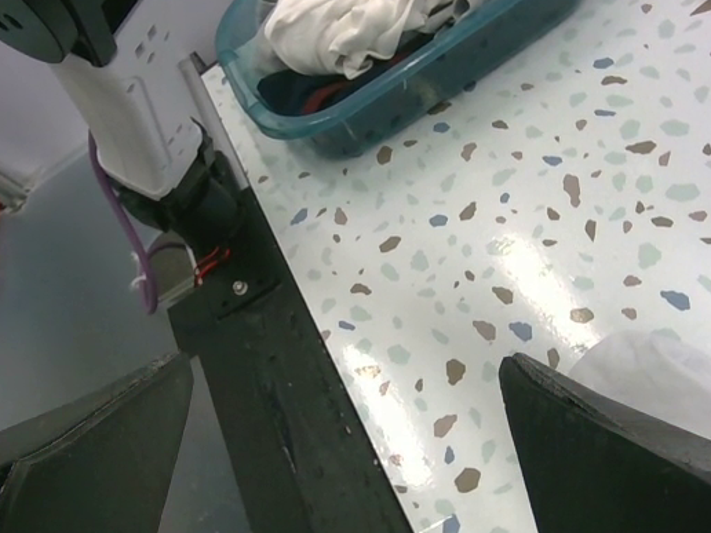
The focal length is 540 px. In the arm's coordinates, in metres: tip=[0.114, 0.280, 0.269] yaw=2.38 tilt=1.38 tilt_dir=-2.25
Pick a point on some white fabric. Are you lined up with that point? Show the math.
White fabric: at (657, 376)
Where the gripper would land, going straight down: (500, 489)
Error right in the image ≈ 0.109 m
Error up in the image ≈ 0.064 m
Image right, in the arm's axes = (cos(yaw), sin(yaw)) = (cos(2.38), sin(2.38)) = (-0.724, 0.690)
Image up, in the arm's axes = (-sin(yaw), cos(yaw)) = (-0.690, -0.724)
Move = error right × image right + error up × image up = 0.109 × (-0.724, 0.690) + 0.064 × (-0.690, -0.724) = (-0.123, 0.029) m
Goal = tip + move = (0.114, 0.280) + (-0.123, 0.029) = (-0.009, 0.309) m
Distance to move = √((-0.123)² + 0.029²) = 0.126 m
Lined up (within 0.02 m)? 0.126 ≥ 0.02, so no
